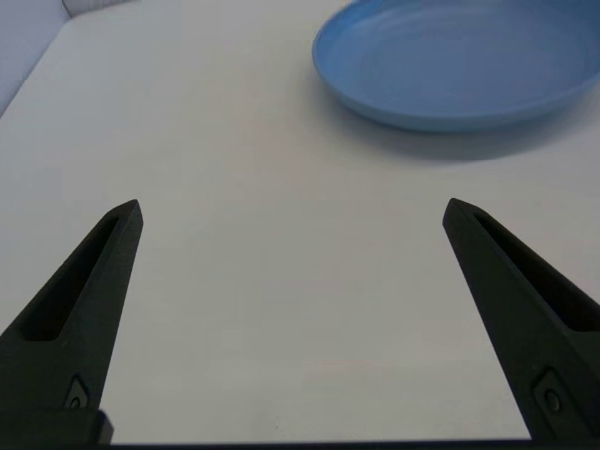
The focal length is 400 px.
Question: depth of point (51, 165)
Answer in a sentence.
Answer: Looking through the camera, point (51, 165) is about 0.332 metres away.

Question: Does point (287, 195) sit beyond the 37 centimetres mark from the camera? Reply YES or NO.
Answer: NO

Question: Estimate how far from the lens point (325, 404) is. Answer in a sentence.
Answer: The distance from the camera to point (325, 404) is 0.174 metres.

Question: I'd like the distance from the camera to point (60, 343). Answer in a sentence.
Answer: Seen from the camera, point (60, 343) lies at a depth of 0.068 metres.

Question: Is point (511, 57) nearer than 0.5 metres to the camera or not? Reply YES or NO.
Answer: YES

